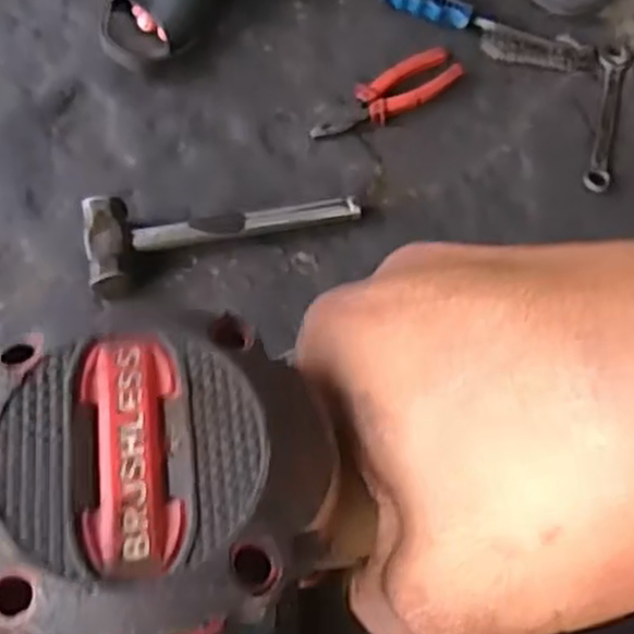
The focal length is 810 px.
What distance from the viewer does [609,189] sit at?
2.643 feet

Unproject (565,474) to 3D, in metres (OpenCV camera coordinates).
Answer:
(0.039, 0.025, 0.126)

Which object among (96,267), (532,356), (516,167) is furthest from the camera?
(516,167)

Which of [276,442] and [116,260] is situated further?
[116,260]

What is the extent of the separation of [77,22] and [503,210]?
1.669 feet

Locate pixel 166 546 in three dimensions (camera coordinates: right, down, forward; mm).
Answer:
(-24, 37, 133)

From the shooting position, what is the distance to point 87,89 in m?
0.86

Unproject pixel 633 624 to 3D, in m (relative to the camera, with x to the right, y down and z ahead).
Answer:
(0.162, 0.157, 0.411)

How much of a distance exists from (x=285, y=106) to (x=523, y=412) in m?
0.79

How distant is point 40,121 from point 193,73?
167 millimetres

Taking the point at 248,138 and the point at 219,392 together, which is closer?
the point at 219,392

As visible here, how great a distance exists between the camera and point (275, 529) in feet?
0.46

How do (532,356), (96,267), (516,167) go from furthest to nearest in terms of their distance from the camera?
1. (516,167)
2. (96,267)
3. (532,356)

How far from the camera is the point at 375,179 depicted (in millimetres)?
836

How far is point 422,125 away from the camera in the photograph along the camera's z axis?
86.6cm

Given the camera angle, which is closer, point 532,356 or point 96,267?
point 532,356

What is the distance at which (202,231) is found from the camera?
78.4 centimetres

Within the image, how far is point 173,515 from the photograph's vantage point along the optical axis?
0.446 ft

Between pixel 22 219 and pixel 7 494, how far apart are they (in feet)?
2.43

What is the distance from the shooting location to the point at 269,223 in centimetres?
79.4

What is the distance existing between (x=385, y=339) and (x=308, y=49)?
31.57 inches

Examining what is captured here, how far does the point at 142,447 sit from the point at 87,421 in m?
0.01

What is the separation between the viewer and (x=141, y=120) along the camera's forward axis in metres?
0.85
